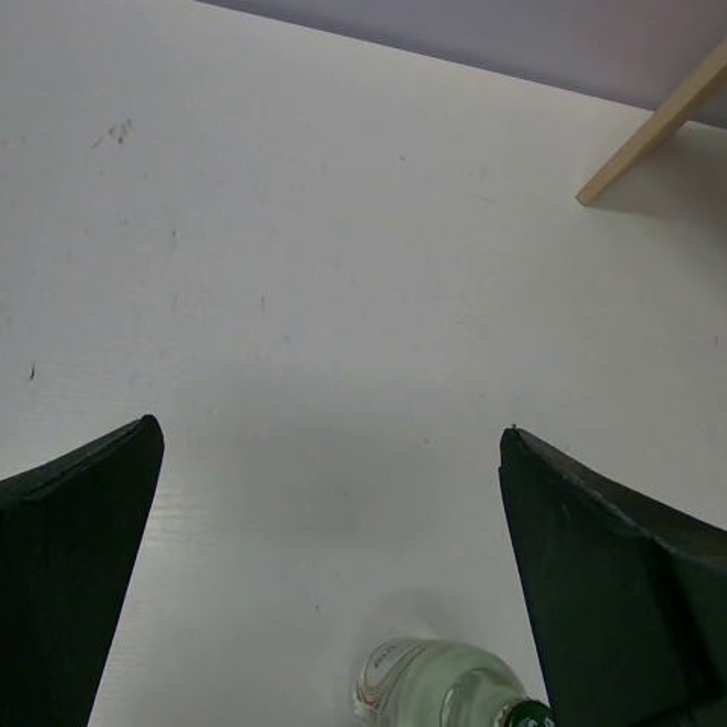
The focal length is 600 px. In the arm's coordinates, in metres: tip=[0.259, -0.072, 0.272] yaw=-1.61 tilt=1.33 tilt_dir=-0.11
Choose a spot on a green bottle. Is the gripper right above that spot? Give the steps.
Green bottle: at (417, 682)
Where the gripper would land: (226, 561)
Gap right in the image ≈ 0.086 m
Gap up in the image ≈ -0.064 m
Image right, in the arm's axes = (cos(yaw), sin(yaw)) = (cos(-1.61), sin(-1.61)) = (-0.039, -0.999)
Image up, in the arm's axes = (-sin(yaw), cos(yaw)) = (0.999, -0.039)
Move = gap right × image right + gap up × image up = 0.086 × (-0.039, -0.999) + (-0.064) × (0.999, -0.039) = (-0.067, -0.083) m
New position = tip + move = (0.259, -0.072) + (-0.067, -0.083) = (0.192, -0.155) m
Length of the move = √((-0.067)² + (-0.083)²) = 0.107 m
Lined up (within 0.02 m)? 0.107 ≥ 0.02, so no
